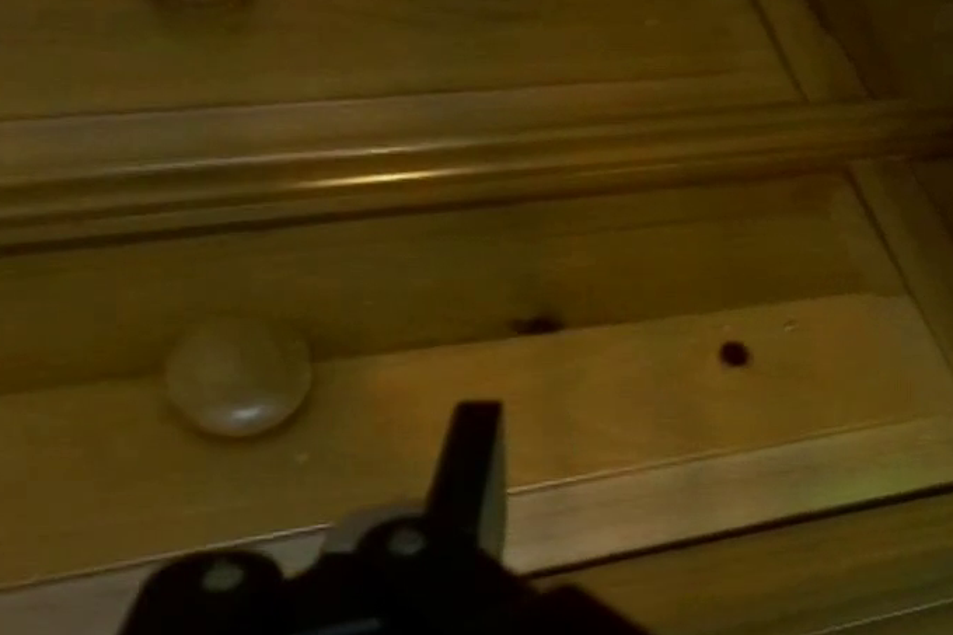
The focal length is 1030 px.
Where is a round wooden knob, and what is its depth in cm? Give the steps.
Position in the image: (236, 383)
Endpoints: (164, 379), (313, 379)
Size in pixels = 313 − 164 = 149 px
True size ≈ 4.5 cm
Distance from the camera = focal length × true size / size in pixels = 1030 × 4.5 / 149 = 31.1 cm
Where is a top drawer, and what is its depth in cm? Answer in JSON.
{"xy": [601, 387], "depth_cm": 36.5}
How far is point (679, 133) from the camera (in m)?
0.435
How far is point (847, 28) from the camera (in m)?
0.519
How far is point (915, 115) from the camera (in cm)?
47.4
